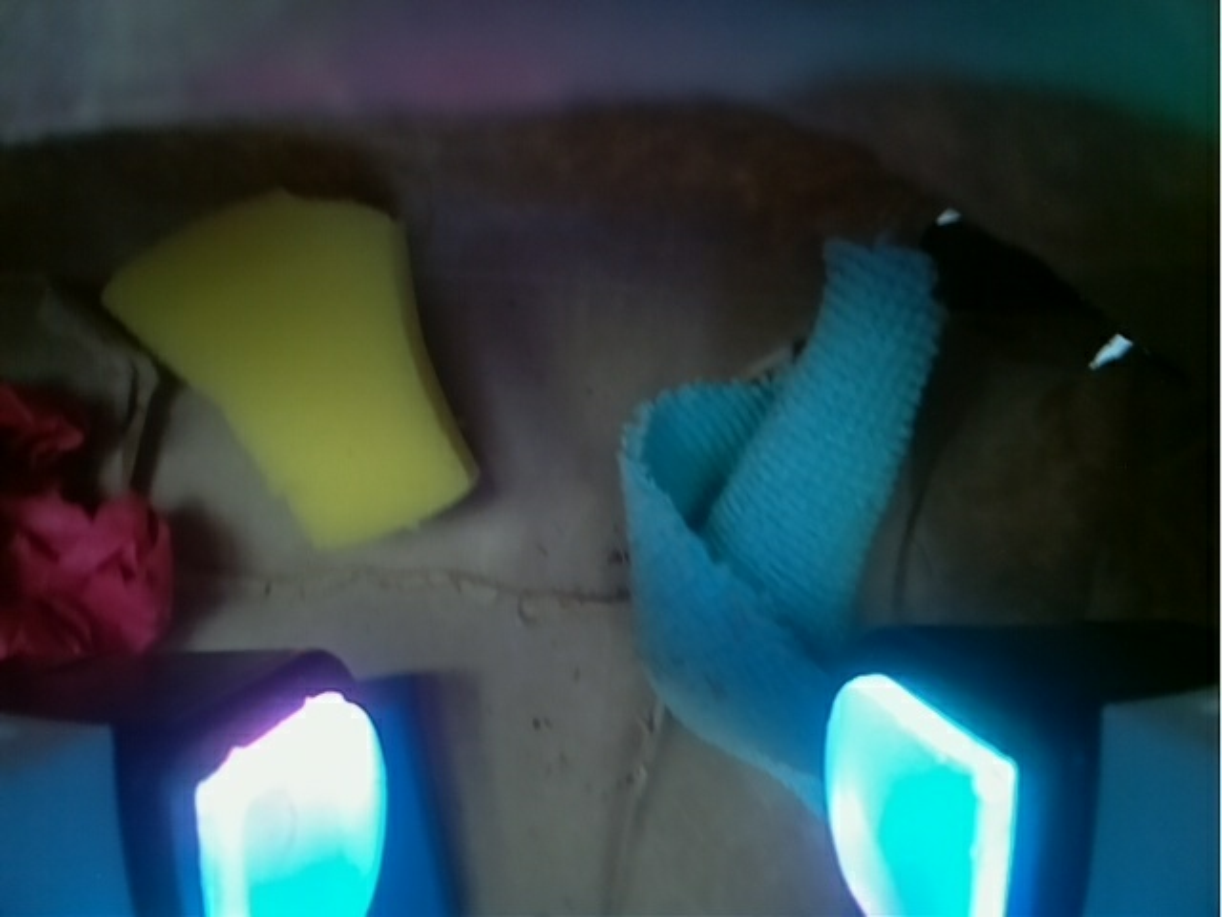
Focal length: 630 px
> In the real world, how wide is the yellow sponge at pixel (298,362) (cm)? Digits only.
4
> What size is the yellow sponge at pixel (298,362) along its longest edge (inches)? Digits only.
2
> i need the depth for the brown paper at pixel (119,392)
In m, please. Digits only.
0.11
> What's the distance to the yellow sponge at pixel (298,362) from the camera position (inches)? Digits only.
4
